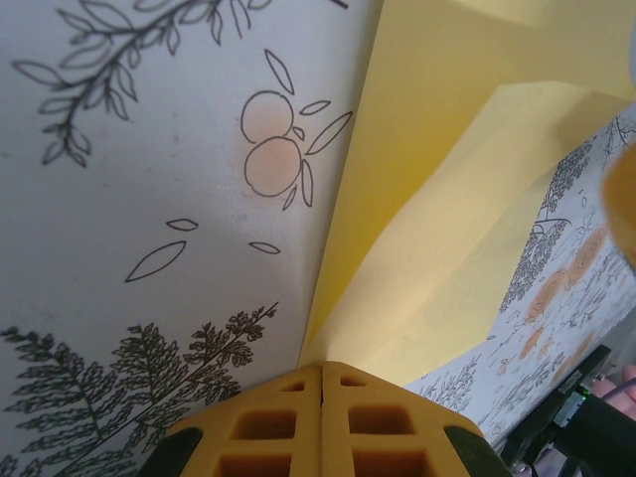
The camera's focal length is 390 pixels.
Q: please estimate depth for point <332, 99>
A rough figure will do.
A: 0.06 m
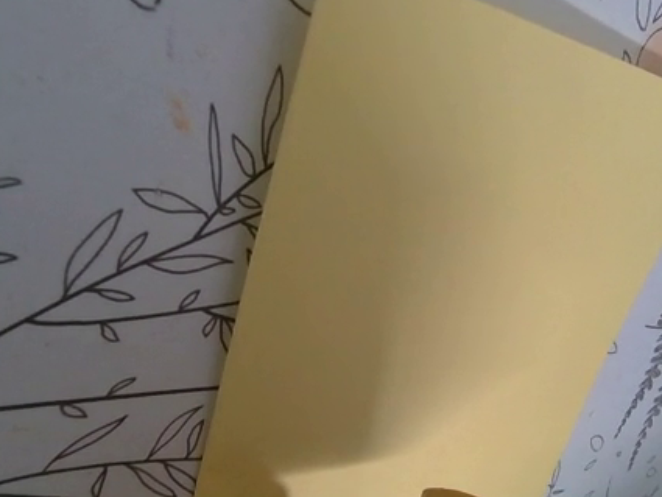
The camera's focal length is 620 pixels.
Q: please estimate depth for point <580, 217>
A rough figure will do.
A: 0.10 m
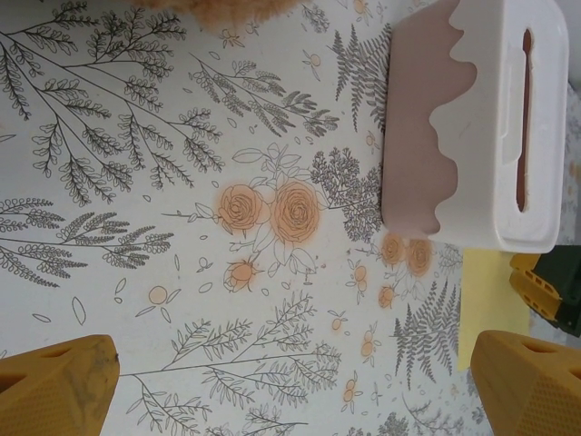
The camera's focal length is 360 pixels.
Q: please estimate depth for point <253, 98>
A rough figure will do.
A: 0.21 m
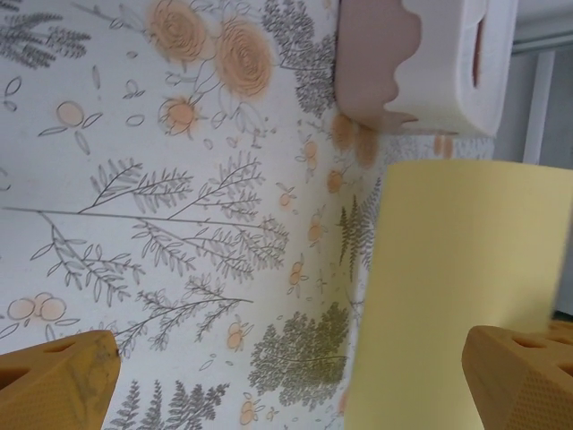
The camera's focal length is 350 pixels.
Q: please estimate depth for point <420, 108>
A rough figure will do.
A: 0.22 m
